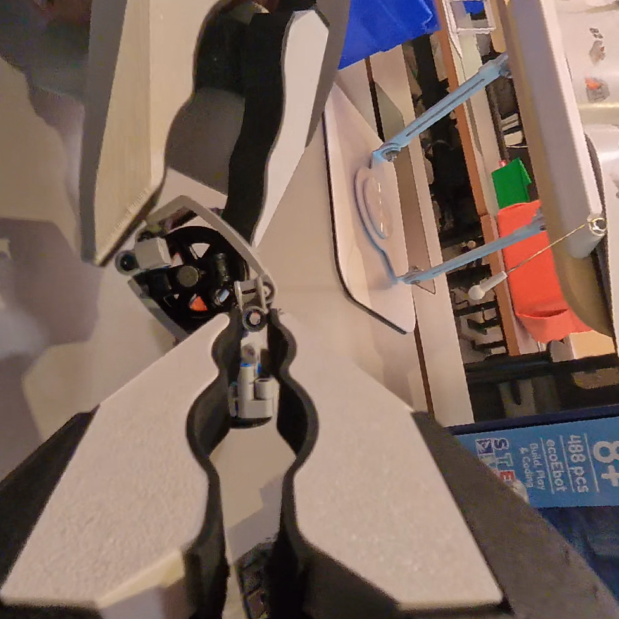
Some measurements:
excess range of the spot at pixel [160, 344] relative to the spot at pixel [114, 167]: 11.1 centimetres.
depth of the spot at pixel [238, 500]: 25.3 centimetres.
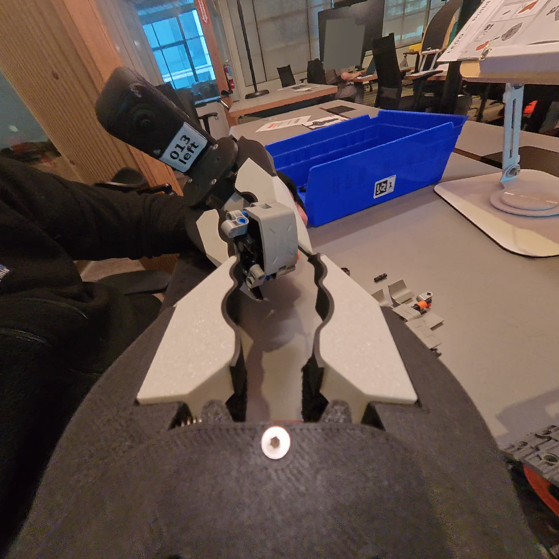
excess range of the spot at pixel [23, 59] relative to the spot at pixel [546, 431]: 31.2 centimetres.
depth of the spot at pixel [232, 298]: 9.9 centimetres.
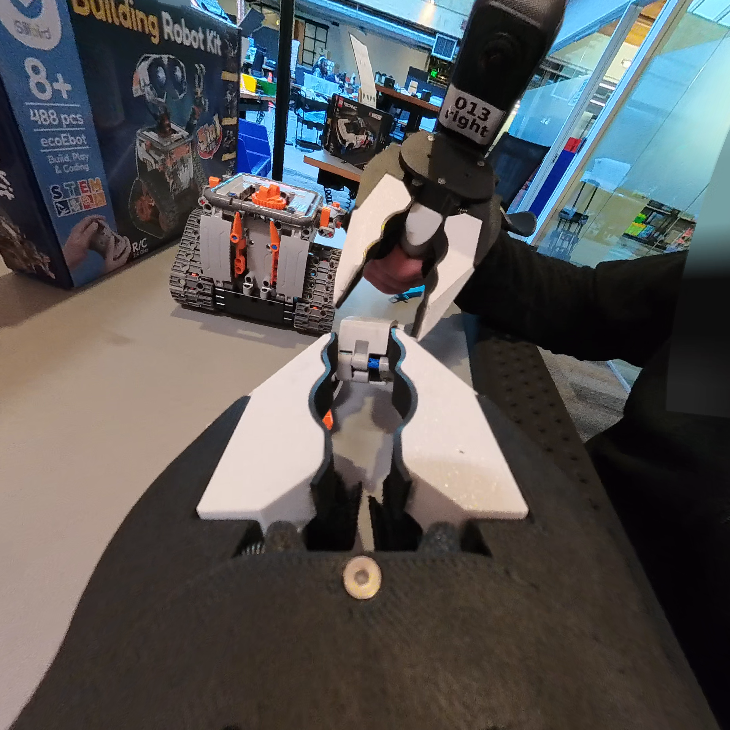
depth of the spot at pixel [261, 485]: 6.8 centimetres.
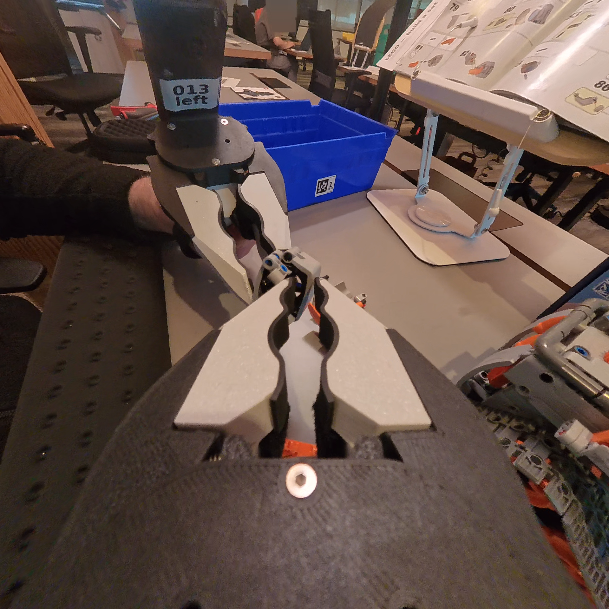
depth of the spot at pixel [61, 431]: 17.1 centimetres.
